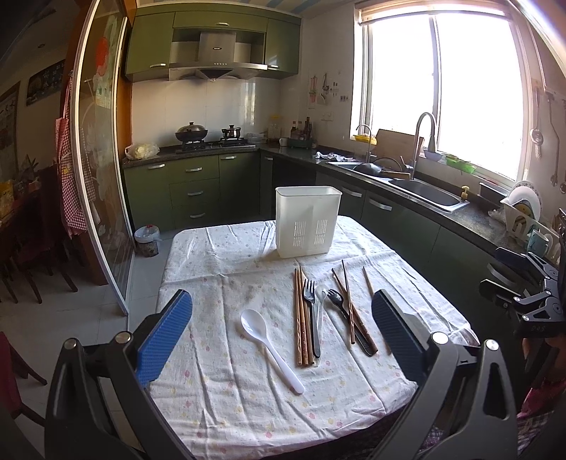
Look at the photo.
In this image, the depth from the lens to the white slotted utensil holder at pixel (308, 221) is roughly 18.9 in.
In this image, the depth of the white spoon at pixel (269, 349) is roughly 11.4 in.
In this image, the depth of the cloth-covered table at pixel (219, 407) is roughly 8.0 in.
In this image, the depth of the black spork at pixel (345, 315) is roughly 14.0 in.
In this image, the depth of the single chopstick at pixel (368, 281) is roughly 17.3 in.
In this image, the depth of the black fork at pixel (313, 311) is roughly 14.1 in.
